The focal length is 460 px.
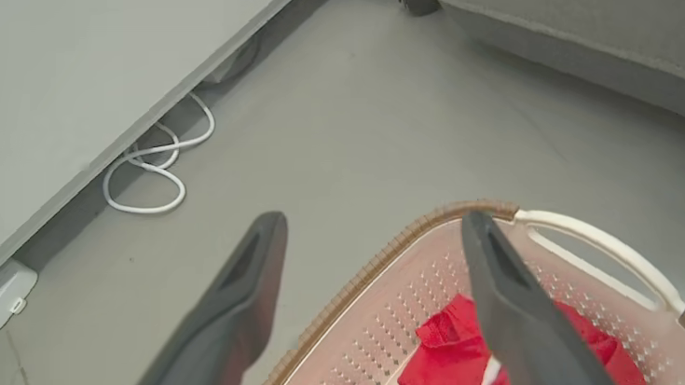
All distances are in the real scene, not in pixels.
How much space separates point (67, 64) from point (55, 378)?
0.370 m

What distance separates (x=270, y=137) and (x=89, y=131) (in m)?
0.227

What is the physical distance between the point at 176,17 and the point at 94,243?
33.0 cm

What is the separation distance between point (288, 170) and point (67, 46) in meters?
0.290

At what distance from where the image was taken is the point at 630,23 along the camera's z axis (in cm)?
36.5

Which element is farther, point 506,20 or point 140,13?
point 140,13

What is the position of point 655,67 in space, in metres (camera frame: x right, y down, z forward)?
(0.278, -0.112, 0.376)

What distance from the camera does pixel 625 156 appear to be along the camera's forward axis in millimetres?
474

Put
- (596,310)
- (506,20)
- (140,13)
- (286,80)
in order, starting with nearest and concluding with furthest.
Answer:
(596,310) < (506,20) < (140,13) < (286,80)

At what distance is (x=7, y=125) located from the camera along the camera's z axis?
21.39 inches

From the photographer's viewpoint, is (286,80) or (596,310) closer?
(596,310)

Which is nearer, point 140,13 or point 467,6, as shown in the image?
point 467,6

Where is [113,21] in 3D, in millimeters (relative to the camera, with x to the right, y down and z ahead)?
(-273, -205, 569)

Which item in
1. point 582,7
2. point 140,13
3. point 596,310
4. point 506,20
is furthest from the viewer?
point 140,13

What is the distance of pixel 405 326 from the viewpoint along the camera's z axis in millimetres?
387

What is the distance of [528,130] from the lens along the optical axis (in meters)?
0.532

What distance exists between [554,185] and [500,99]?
0.146 m

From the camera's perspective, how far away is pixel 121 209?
0.680 metres

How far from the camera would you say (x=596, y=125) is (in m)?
0.505

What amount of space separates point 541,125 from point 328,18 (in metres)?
0.417

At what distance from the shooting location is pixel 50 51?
1.767 ft

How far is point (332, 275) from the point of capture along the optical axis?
1.687ft

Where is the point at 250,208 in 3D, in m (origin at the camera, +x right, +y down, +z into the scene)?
(-0.117, 0.020, 0.606)
